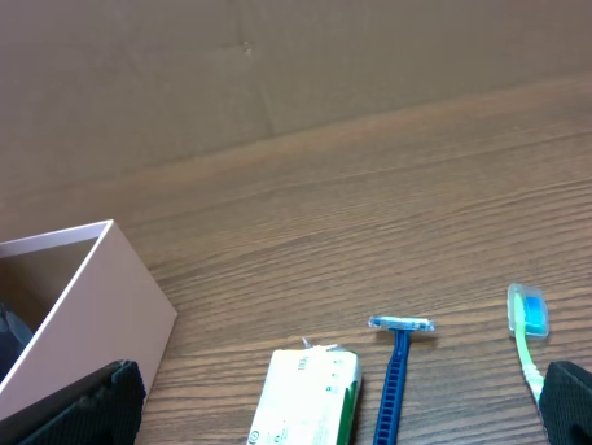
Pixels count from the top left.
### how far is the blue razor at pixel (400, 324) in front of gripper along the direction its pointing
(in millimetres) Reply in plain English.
Only counting the approach direction, the blue razor at pixel (400, 324) is forward of the fingertip plane by 162 millimetres.

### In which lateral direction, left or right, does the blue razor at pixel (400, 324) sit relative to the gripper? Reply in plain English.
Measured against the claw, the blue razor at pixel (400, 324) lies right.

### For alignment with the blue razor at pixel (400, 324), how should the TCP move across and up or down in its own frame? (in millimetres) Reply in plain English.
Aligning the claw with the blue razor at pixel (400, 324) in gripper coordinates takes 43 millimetres to the right and 105 millimetres down.

